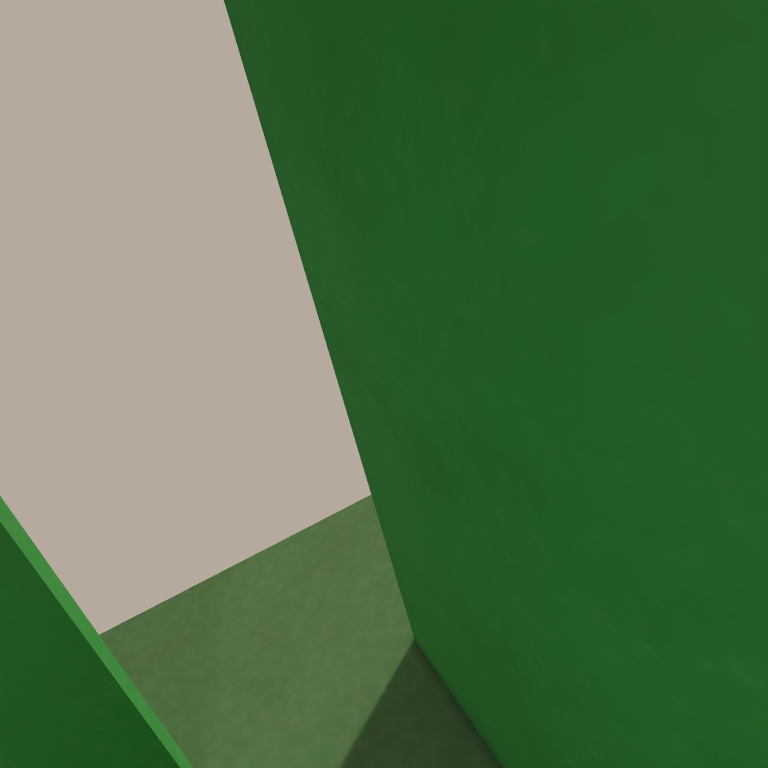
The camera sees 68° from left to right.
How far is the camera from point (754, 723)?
21.91 inches

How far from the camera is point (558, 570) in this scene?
31.48 inches

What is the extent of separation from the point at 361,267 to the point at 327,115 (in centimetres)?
25.0

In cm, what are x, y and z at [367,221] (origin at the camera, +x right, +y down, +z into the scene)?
(-2.6, -25.8, 90.4)

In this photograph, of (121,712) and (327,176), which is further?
(121,712)

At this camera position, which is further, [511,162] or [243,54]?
[243,54]

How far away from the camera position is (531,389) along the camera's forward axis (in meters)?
0.673

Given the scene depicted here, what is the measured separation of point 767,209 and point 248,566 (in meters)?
2.470

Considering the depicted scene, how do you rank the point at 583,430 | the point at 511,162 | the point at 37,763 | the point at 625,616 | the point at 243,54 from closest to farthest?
the point at 511,162, the point at 583,430, the point at 625,616, the point at 243,54, the point at 37,763

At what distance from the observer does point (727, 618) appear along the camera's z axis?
1.741 ft

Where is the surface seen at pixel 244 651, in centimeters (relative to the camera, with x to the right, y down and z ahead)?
(-51.8, 99.3, 211.5)

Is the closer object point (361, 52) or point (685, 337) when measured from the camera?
point (685, 337)

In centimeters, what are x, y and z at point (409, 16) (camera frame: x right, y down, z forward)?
(2.7, -38.3, 59.4)

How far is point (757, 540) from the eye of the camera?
46.2 centimetres

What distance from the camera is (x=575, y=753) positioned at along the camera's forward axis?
1.032 metres

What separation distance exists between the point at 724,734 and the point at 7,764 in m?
1.574

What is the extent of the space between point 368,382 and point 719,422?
2.819 feet

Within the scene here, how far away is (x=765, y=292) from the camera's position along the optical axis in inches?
14.69

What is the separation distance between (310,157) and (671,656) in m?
0.922

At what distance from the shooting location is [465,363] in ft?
2.621

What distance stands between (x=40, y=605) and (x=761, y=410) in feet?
4.673

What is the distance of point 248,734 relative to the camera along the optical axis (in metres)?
1.836

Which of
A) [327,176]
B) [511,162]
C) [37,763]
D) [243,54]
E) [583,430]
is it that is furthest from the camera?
[37,763]
